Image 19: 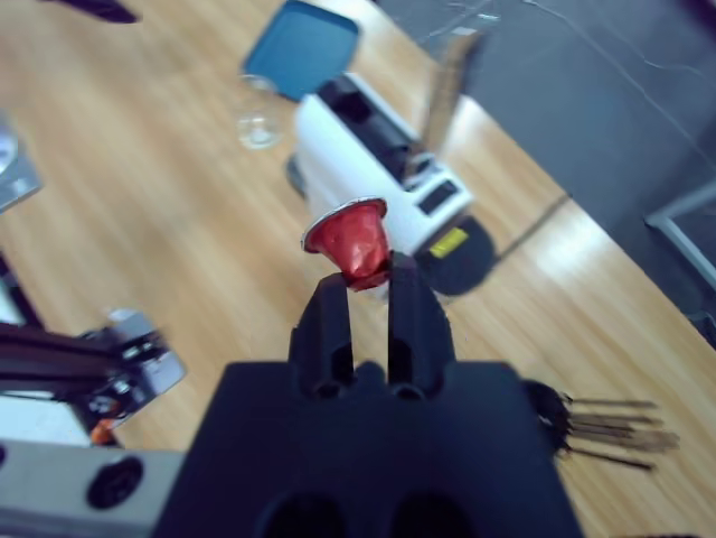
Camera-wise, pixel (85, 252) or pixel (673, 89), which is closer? pixel (85, 252)
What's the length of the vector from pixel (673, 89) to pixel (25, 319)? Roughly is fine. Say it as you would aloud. two hundred ninety-five centimetres
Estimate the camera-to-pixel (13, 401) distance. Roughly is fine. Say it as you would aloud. forty centimetres
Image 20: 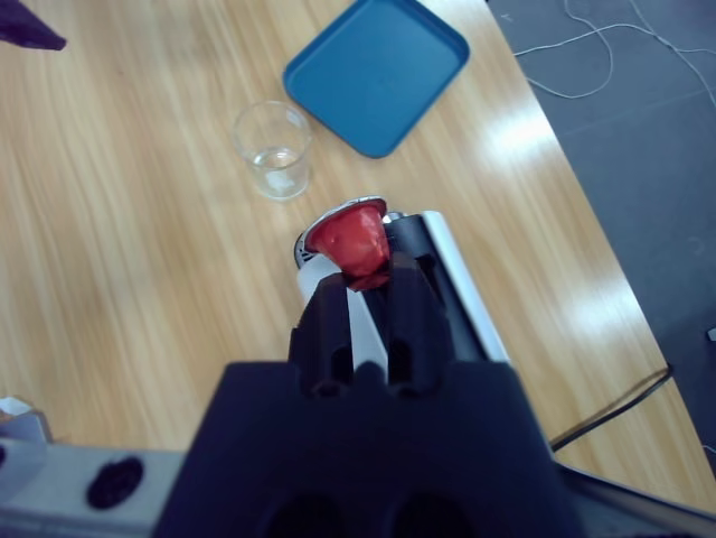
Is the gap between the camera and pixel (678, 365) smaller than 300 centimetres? yep
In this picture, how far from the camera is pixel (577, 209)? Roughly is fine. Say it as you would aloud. forty-five centimetres
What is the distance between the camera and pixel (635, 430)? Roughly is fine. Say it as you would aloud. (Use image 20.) forty-two centimetres
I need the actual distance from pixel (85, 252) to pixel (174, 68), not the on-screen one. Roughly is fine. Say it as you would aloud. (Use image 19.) thirty-five centimetres
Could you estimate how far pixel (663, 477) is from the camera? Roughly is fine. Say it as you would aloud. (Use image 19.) fifty centimetres
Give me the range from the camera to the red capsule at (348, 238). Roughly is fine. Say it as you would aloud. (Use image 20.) twelve centimetres
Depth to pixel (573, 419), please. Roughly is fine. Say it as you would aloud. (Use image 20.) forty centimetres
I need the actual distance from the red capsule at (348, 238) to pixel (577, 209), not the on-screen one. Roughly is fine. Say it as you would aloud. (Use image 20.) forty-five centimetres
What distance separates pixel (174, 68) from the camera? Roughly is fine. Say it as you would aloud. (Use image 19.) fifty-seven centimetres
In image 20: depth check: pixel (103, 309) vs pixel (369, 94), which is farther pixel (369, 94)
